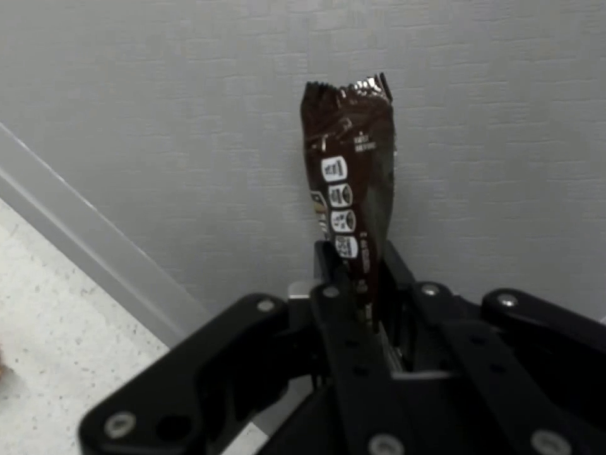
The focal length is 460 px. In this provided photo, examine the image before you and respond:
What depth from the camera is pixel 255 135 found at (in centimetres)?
20.8

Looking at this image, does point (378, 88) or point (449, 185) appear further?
point (449, 185)

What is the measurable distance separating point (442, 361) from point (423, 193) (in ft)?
0.384

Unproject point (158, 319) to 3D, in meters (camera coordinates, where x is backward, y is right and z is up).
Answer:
(-0.216, -0.069, -0.044)

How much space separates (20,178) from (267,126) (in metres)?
0.119

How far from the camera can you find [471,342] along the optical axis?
0.099 m

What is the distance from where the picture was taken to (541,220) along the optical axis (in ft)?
0.688

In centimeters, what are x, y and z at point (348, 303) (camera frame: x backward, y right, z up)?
(-12.0, 1.1, -1.9)

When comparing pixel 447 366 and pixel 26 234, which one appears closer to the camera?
pixel 447 366

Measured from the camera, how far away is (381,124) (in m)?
0.137

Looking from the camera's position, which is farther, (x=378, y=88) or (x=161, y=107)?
(x=161, y=107)

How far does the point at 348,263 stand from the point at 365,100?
1.95 inches

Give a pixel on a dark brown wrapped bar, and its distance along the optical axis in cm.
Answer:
(350, 145), 13.6 cm

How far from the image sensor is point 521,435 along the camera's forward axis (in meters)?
0.073

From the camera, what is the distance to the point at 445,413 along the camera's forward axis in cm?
8.6

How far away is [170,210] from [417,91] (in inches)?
4.89

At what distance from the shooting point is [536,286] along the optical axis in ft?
0.713

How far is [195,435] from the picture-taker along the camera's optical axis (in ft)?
0.259
